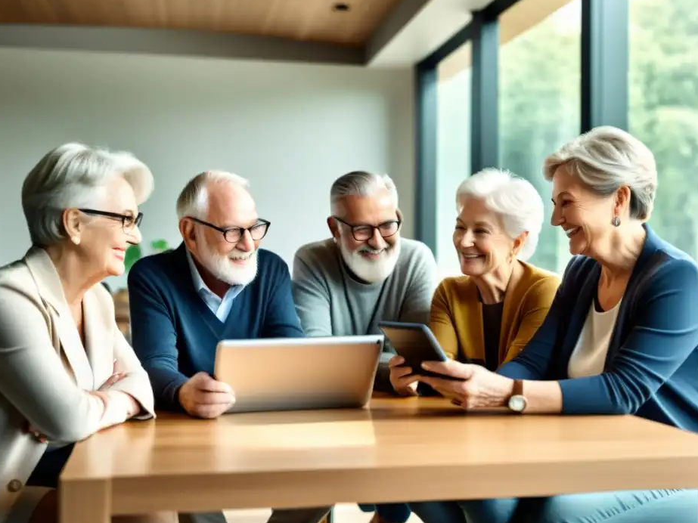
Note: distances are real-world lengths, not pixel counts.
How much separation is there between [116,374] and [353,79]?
17.7 feet

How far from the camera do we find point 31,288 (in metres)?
1.60

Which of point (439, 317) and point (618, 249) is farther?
point (439, 317)

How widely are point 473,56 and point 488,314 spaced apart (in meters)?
3.27

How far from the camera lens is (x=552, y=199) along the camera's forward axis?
2.11 metres

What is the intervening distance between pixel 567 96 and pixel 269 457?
3250mm

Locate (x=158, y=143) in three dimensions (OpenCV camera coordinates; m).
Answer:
(-1.50, -0.93, 6.56)

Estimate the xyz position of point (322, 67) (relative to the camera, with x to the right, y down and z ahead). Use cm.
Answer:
(-22, -159, 684)

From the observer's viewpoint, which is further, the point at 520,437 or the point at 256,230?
the point at 256,230

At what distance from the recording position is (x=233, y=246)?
216cm

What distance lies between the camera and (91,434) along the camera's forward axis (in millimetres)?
1534

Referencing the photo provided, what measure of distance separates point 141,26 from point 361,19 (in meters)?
1.75

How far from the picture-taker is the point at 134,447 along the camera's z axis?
1.44m

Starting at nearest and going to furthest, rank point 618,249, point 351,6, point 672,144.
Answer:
point 618,249
point 672,144
point 351,6

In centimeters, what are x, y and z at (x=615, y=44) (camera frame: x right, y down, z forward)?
(113, -92, 355)

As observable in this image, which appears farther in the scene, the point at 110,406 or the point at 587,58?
the point at 587,58

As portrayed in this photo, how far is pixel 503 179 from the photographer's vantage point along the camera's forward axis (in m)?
2.33

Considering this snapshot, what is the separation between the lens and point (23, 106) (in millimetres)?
6386

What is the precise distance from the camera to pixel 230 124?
6.67m

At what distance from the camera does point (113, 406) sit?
161cm

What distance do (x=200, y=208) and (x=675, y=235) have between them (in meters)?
1.95

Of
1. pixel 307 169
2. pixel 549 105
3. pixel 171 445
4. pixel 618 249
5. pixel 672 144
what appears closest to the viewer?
pixel 171 445

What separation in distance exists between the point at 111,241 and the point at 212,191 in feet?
1.64
